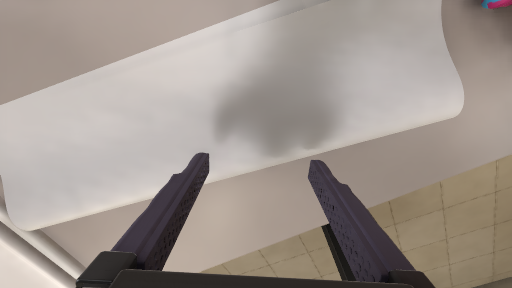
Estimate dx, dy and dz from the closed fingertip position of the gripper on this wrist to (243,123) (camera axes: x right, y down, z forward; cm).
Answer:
(-1.6, -3.9, 4.7)

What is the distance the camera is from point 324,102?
20.4 cm

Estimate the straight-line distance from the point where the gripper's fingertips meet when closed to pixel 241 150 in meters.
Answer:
0.05

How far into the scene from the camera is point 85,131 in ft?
0.77

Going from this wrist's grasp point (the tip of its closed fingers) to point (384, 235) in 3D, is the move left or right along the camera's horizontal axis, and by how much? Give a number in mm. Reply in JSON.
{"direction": "right", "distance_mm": 53}

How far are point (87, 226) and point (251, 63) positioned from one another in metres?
0.33

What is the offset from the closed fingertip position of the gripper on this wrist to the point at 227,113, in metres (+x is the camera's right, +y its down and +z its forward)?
(-0.033, -0.050, 0.050)

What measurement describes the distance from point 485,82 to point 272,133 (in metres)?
0.24

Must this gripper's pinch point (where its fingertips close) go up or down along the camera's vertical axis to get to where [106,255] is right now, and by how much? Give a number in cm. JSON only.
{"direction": "down", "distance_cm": 1.9}

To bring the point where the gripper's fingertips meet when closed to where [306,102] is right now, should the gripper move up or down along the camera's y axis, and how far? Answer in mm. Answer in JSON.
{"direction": "up", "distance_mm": 60}

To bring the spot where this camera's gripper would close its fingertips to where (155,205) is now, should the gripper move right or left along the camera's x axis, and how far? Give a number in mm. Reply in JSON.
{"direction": "left", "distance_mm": 51}

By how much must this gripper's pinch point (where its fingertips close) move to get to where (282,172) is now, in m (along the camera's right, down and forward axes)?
(0.031, 0.019, 0.098)

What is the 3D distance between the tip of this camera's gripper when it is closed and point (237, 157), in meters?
0.05

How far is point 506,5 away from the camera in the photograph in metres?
0.18

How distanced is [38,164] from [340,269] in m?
0.76

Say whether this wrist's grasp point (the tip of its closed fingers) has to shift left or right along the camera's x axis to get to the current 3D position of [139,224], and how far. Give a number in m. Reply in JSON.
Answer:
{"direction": "left", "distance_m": 0.051}

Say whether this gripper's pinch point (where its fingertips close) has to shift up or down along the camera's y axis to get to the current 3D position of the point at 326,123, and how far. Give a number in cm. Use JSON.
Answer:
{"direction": "up", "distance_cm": 3.8}

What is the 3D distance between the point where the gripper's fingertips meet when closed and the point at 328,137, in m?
0.08

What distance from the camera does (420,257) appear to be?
1479mm

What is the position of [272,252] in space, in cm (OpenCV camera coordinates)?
(11.5, 75.8, 143.2)
